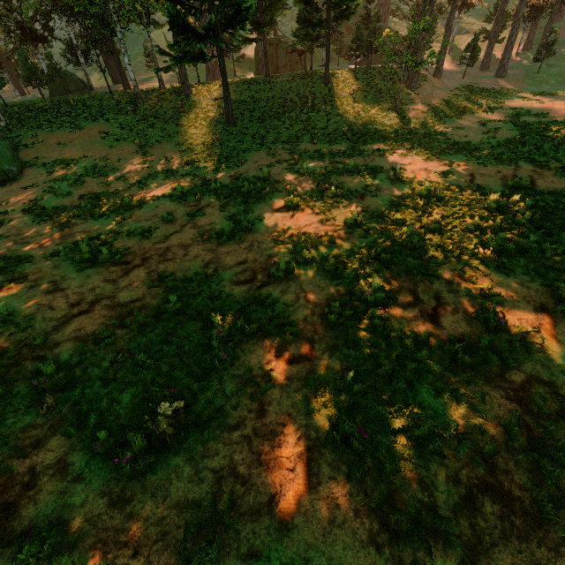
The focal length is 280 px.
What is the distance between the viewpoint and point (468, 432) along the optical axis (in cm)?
429

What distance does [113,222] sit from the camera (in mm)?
11344

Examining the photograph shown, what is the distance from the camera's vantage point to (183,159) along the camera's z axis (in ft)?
55.3

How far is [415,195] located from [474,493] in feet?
33.2

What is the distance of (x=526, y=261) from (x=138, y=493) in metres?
9.86

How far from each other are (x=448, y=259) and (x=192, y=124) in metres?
19.6

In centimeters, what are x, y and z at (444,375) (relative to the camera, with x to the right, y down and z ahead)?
(295, 170, 515)

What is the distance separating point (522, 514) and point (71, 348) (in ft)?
27.6

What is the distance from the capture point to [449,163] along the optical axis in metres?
13.3

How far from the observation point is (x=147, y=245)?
9750mm

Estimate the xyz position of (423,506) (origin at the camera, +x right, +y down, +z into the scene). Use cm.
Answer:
(184, 293, 370)

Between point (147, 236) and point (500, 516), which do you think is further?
point (147, 236)

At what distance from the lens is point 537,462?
396 cm

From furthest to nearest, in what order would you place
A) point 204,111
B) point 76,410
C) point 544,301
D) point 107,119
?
point 204,111 > point 107,119 > point 544,301 > point 76,410

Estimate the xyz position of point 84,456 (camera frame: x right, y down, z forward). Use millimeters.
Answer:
(-3152, 2773, 4492)

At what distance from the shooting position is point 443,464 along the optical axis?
159 inches

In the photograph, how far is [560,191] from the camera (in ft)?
34.6

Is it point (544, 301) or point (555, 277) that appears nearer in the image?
point (544, 301)

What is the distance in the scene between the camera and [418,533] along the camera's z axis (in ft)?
11.3

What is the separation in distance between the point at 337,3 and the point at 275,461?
95.2ft

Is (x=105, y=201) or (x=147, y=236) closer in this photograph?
(x=147, y=236)

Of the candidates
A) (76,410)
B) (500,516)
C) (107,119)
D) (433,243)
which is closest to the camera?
(500,516)

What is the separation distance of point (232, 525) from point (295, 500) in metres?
0.86
